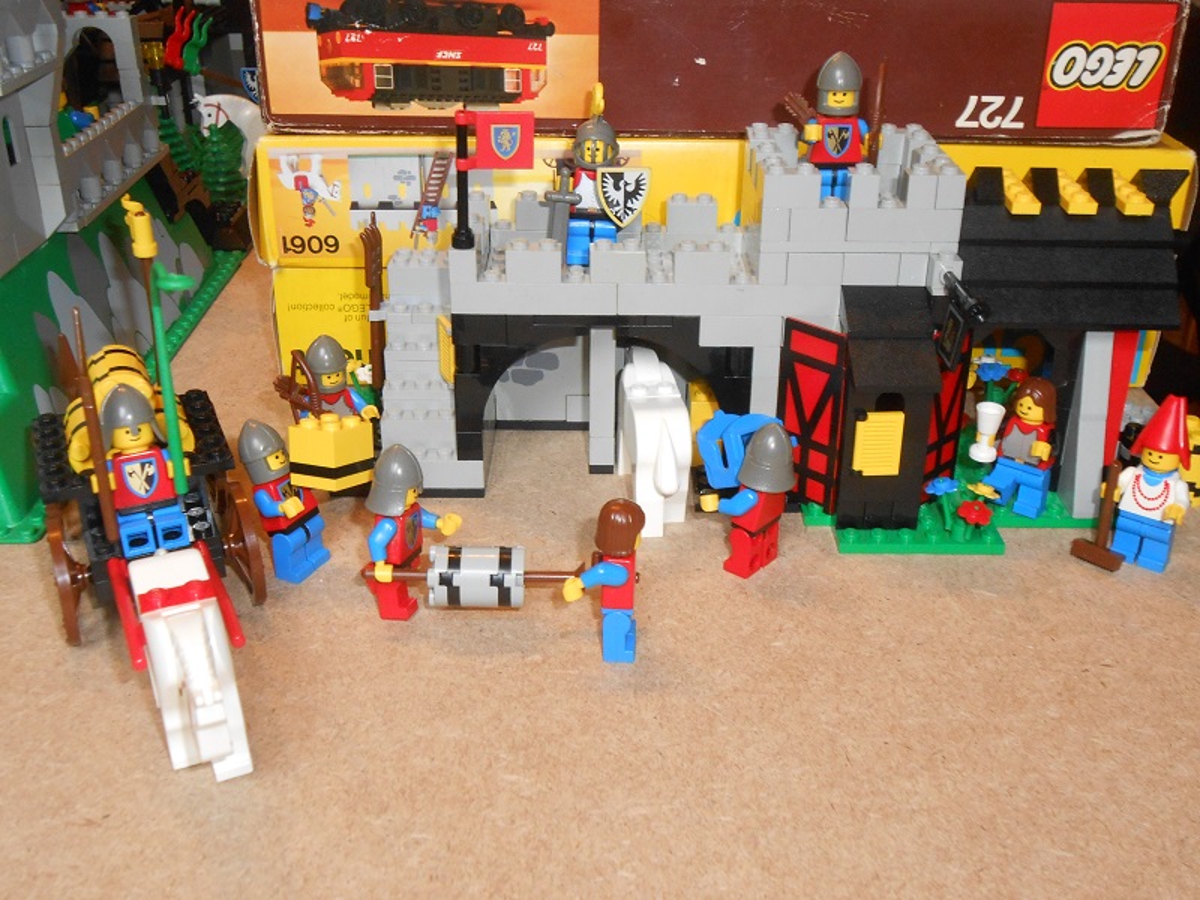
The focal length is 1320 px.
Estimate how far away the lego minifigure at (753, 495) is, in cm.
36.5
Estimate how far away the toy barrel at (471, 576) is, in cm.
33.1
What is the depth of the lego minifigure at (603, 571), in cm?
33.1
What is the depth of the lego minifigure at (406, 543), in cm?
34.5
